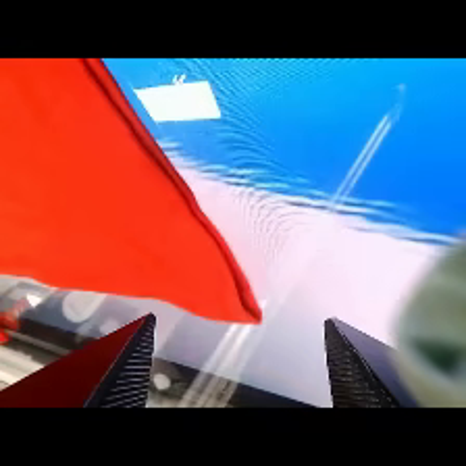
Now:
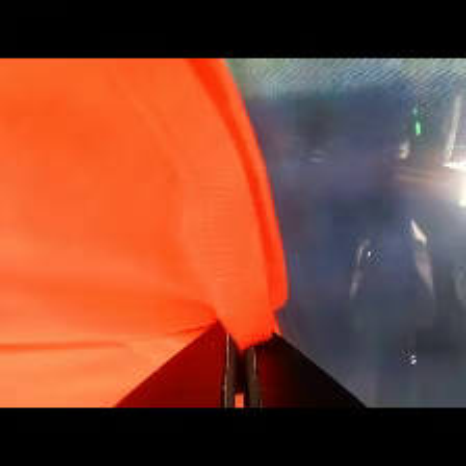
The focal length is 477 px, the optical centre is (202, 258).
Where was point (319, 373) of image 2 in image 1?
on the gripper
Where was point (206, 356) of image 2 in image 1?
on the gripper
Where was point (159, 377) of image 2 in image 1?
on the gripper
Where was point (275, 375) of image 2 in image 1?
on the gripper
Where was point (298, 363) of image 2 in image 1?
on the gripper
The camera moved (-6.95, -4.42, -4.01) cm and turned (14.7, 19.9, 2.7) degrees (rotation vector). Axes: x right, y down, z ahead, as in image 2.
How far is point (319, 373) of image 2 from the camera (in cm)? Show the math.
In image 1: it moves with the camera, so can't triangulate
Estimated depth: about 11.6 cm
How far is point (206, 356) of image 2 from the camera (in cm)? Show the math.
In image 1: it moves with the camera, so can't triangulate
Estimated depth: about 12.6 cm
